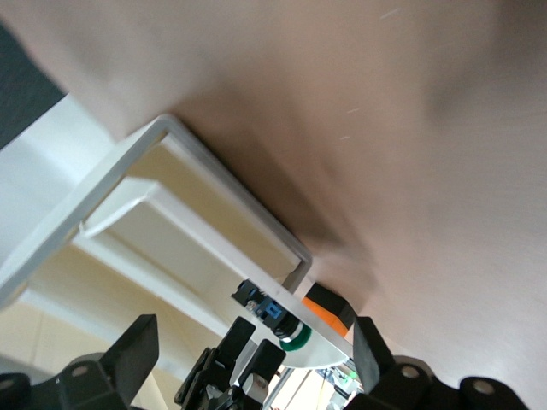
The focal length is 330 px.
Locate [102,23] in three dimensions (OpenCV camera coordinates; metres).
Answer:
(-0.158, -0.169, 0.299)

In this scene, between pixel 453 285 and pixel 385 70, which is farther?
pixel 453 285

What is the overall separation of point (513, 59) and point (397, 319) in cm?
41.2

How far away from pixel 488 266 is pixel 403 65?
15.5 centimetres

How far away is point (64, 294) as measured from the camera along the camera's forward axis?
1.114ft

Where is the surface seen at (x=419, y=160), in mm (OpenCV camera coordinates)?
(78, -26, 180)

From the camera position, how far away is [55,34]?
413 millimetres

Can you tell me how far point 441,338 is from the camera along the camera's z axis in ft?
1.327

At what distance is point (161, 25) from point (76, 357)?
1.057ft

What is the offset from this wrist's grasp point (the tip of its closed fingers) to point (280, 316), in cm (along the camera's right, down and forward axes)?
(1.5, 5.4, 19.1)

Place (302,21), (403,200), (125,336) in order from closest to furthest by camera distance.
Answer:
(125,336) < (302,21) < (403,200)

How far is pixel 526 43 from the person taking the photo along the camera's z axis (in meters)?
0.106

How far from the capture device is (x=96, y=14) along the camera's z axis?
29.2 cm

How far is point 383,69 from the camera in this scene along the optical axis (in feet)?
0.486

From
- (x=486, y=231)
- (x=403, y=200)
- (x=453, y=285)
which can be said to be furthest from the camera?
(x=453, y=285)

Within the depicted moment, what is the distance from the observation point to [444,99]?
0.140 metres

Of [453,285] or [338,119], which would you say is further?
[453,285]

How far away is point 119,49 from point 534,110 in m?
0.343

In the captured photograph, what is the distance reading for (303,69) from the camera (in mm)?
181

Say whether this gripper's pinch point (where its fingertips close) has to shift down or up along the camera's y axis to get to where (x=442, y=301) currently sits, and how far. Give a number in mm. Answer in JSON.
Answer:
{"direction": "down", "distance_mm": 25}

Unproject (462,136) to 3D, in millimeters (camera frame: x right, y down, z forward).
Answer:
(85, -33, 149)

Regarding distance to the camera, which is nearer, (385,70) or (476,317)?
(385,70)

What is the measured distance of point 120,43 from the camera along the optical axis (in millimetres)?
309

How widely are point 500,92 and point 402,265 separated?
0.208m

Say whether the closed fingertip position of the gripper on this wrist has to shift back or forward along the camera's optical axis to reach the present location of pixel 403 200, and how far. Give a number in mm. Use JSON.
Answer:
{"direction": "forward", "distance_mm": 56}

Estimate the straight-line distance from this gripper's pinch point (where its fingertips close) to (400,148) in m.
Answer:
0.125

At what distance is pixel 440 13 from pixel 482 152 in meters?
0.066
